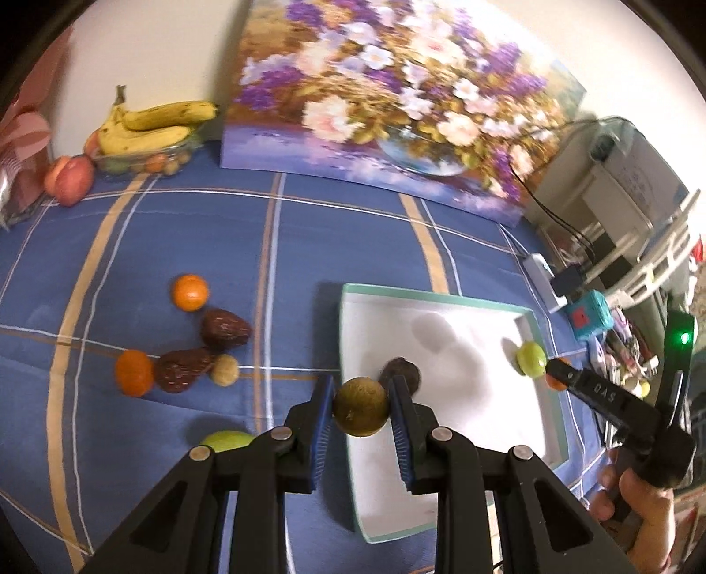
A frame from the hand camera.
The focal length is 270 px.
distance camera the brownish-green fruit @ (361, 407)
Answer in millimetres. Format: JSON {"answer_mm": 102}
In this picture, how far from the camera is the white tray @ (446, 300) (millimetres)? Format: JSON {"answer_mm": 301}
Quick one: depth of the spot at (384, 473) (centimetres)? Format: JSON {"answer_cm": 21}
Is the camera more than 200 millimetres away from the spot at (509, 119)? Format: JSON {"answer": true}
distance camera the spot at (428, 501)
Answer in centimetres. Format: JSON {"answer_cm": 20}
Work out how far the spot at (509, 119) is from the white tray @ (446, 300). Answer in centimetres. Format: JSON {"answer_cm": 36}
